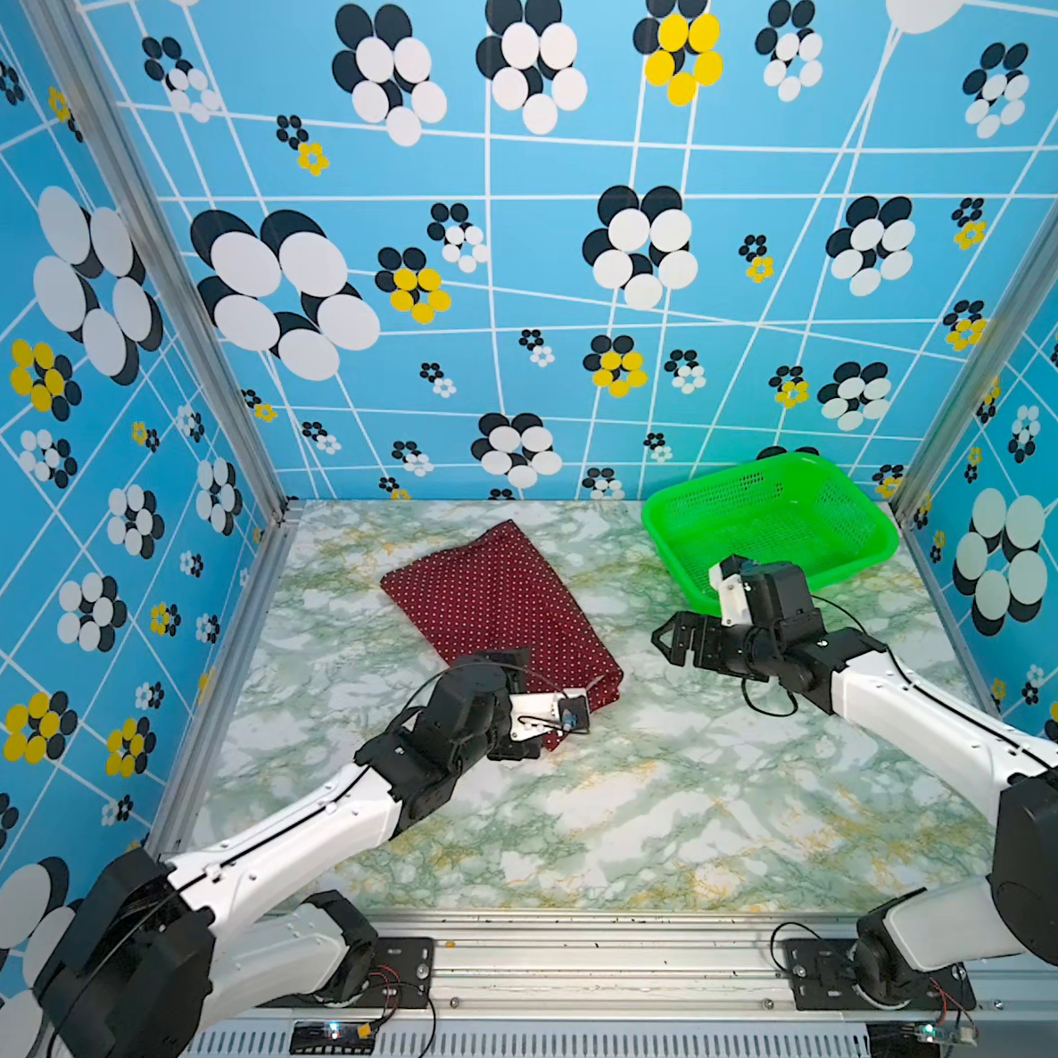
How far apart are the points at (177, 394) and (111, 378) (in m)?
0.148
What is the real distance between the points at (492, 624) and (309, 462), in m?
0.475
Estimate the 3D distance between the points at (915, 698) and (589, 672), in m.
0.489
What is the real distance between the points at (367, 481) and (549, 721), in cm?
72.4
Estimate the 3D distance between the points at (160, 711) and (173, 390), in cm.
46.2
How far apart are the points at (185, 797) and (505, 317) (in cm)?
83.2
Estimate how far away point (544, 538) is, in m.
1.182
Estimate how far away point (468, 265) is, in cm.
92.5
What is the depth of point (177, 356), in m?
0.961
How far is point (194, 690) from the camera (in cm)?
102.3
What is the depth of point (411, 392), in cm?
108.9
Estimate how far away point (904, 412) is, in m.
1.105
